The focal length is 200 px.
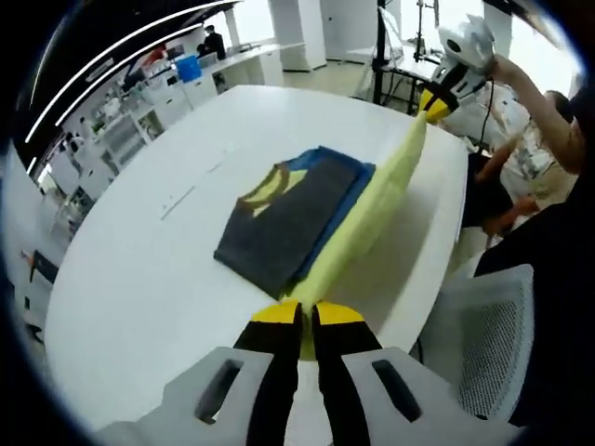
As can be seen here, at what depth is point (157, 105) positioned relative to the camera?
4.652 ft

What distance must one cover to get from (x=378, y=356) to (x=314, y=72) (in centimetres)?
443.7

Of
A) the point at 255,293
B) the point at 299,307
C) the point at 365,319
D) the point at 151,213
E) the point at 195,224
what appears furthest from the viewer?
the point at 151,213

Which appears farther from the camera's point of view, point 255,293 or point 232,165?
point 232,165

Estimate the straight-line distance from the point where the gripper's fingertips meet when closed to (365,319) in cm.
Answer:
18.3

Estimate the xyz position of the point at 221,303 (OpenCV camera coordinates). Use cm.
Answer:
(-13.9, 14.0, 28.4)

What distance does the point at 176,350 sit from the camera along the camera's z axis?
232 mm

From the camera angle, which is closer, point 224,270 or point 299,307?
point 299,307

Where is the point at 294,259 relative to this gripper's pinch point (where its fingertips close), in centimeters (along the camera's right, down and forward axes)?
(-1.6, 1.5, 18.5)

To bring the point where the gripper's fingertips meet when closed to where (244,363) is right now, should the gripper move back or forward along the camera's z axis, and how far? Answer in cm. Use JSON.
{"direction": "back", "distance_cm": 7.1}

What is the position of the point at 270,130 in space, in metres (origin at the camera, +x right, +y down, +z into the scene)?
(-0.108, -0.267, 0.552)

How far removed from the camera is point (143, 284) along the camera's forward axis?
1.006 feet

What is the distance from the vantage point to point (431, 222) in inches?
12.78

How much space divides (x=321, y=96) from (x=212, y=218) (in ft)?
2.04

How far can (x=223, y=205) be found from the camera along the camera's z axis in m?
0.40

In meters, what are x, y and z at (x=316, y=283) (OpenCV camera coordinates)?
(0.007, 0.043, 0.124)

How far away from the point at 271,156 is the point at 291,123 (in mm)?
172

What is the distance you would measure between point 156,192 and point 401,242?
0.64m

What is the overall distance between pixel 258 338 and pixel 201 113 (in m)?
1.00

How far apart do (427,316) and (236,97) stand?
107.9 cm

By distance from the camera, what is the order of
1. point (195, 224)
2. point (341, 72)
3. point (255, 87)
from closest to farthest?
point (195, 224)
point (255, 87)
point (341, 72)

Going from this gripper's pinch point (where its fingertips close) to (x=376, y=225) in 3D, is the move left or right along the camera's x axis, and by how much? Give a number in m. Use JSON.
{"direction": "right", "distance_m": 0.063}

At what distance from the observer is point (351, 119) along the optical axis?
21.50 inches

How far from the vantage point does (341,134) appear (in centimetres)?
50.3

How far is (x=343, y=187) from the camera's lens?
0.38 metres

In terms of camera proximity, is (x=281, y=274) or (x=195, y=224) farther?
(x=195, y=224)

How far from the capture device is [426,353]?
0.20 m
